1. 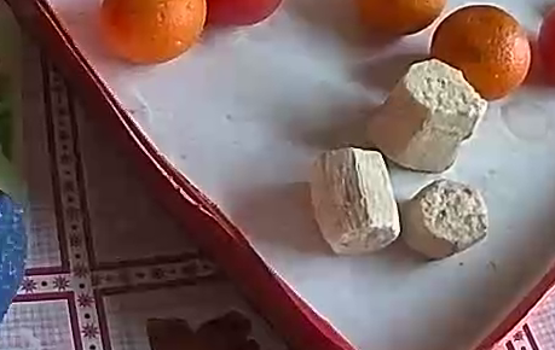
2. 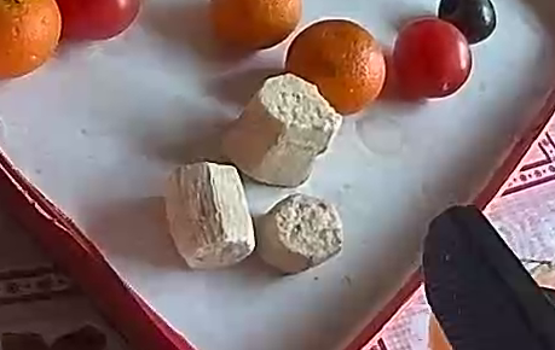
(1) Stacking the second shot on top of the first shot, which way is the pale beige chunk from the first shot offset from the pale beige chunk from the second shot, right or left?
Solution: right
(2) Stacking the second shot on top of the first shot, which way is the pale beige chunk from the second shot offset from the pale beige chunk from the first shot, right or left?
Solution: left
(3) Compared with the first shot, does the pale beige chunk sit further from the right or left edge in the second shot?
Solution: right
